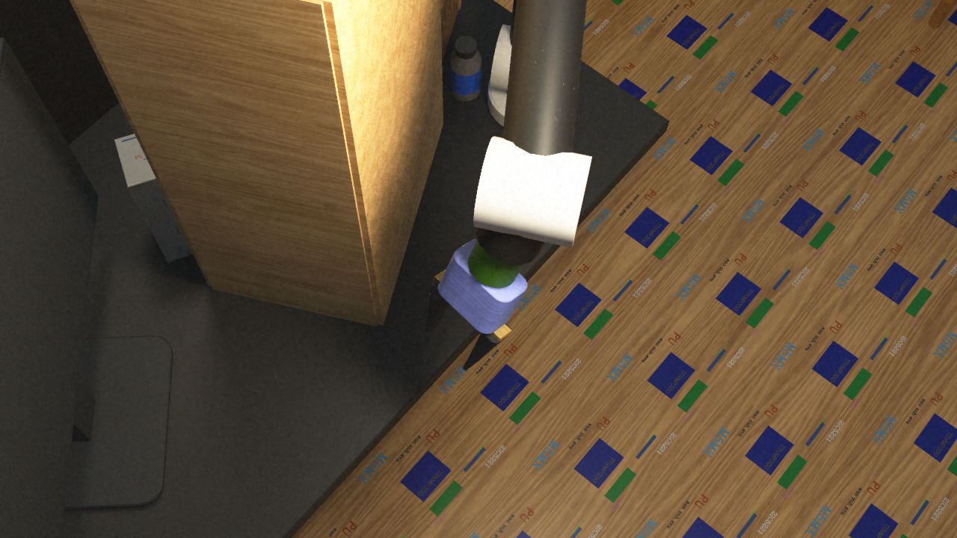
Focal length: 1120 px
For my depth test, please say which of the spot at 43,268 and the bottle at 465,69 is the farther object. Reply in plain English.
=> That's the bottle at 465,69.
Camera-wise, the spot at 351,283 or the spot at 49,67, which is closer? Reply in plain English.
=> It's the spot at 351,283.
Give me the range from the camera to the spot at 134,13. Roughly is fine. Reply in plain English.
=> That's 94 centimeters.
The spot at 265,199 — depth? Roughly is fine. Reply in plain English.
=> Estimated at 120 centimeters.
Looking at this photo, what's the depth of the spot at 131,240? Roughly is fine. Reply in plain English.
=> Close to 151 centimeters.
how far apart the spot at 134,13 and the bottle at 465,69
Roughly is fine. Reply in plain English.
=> Around 66 centimeters.
